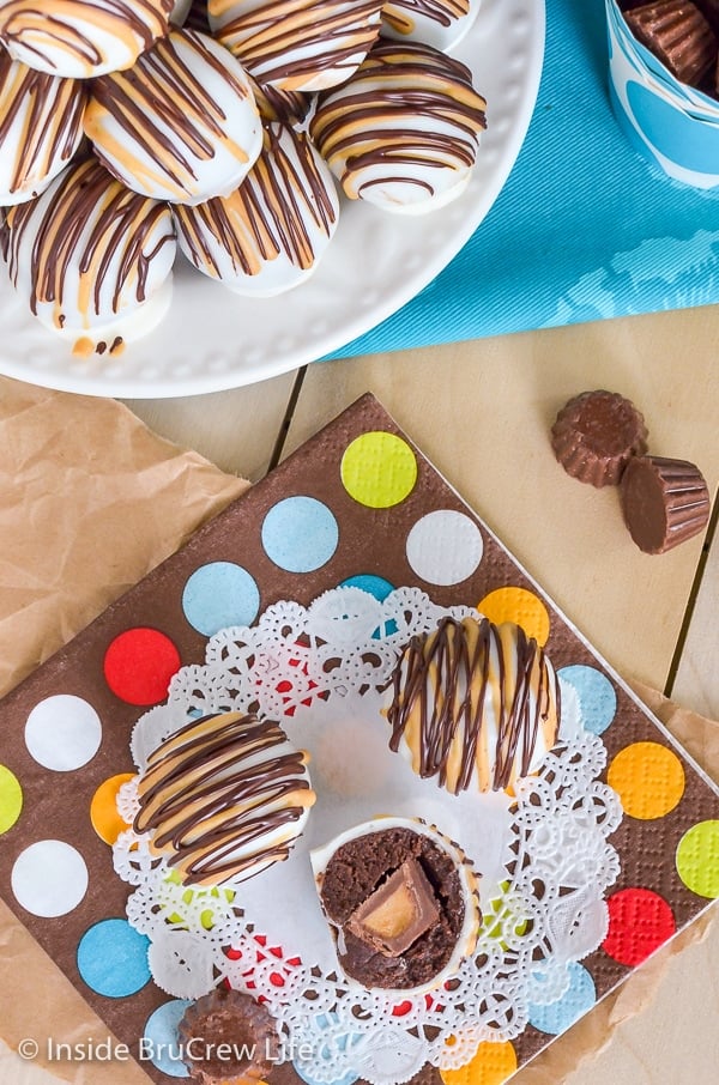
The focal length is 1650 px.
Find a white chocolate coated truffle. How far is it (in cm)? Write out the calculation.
Location: (402, 128)
Opposite edges: (349, 197), (455, 60)
Size in pixels = √((455 - 349)² + (197 - 60)²) = 173 px
True size ≈ 3.4 cm
Distance = focal length · true size / size in pixels = 1650 · 3.4 / 173 = 32.4 cm
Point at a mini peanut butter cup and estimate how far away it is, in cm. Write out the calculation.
Location: (664, 502)
Opposite edges: (657, 456), (670, 549)
Size in pixels = √((670 - 657)² + (549 - 456)²) = 94 px
True size ≈ 2.1 cm
Distance = focal length · true size / size in pixels = 1650 · 2.1 / 94 = 36.9 cm
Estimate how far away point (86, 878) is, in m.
0.378
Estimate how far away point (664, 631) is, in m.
0.386
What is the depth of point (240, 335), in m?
0.343
